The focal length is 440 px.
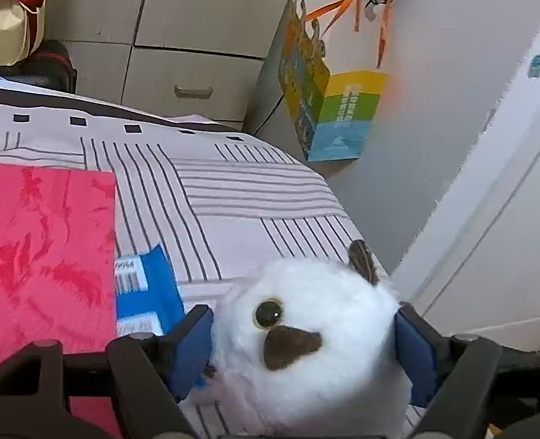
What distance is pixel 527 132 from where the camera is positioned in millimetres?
559

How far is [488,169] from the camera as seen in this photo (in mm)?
590

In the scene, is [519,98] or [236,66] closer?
[519,98]

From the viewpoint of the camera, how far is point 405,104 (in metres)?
0.669

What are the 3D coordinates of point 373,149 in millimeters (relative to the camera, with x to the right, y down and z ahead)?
(178, -122, 743)

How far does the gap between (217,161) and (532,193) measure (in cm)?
56.3

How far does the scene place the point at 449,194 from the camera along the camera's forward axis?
0.605m

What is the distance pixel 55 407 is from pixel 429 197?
2.076ft

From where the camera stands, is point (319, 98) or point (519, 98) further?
point (319, 98)

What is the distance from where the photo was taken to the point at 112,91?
0.959m

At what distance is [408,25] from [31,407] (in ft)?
2.429

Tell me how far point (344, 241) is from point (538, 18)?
1.325ft

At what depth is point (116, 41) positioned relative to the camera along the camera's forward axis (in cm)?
87.8

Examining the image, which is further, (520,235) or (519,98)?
(520,235)

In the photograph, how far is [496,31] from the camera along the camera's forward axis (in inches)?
19.97

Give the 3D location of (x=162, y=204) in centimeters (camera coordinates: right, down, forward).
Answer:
(-7.7, -1.1, 30.8)

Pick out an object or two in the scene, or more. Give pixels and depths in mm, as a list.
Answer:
- pink striped sheet [189, 197]: 327 mm
- flat red cloth [29, 274]: 197 mm

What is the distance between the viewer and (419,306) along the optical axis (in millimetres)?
796
